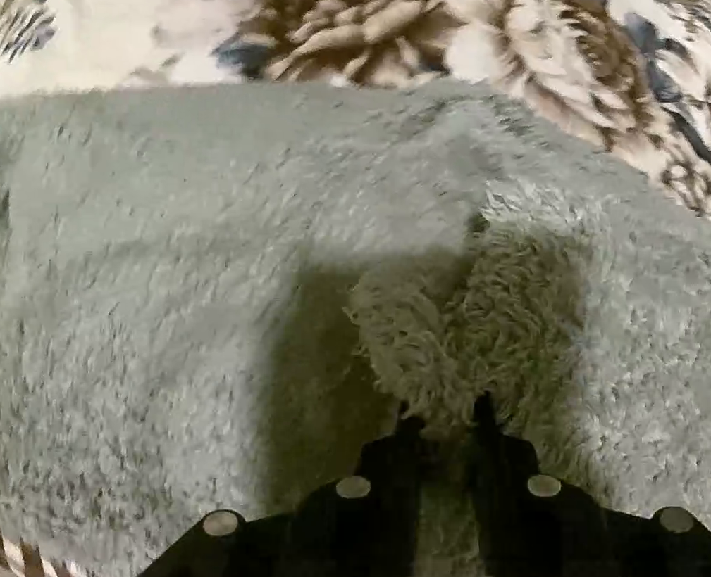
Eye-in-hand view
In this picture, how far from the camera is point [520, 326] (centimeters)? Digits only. 15.7
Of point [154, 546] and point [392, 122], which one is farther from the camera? point [392, 122]
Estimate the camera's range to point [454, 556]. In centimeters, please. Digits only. 13.5
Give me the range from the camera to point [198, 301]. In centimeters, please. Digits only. 17.4
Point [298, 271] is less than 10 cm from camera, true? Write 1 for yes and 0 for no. 0
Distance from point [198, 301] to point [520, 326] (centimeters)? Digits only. 13.1
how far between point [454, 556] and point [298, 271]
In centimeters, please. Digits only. 12.9
